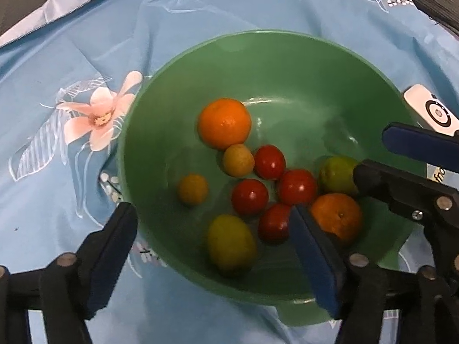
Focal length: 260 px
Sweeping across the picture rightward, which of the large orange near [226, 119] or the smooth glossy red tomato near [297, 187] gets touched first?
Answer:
The large orange
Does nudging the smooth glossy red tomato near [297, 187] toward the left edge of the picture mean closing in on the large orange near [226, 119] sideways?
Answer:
Yes
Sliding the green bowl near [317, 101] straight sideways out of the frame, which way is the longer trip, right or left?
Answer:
Left
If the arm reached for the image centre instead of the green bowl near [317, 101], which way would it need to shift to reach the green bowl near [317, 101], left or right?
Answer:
Right
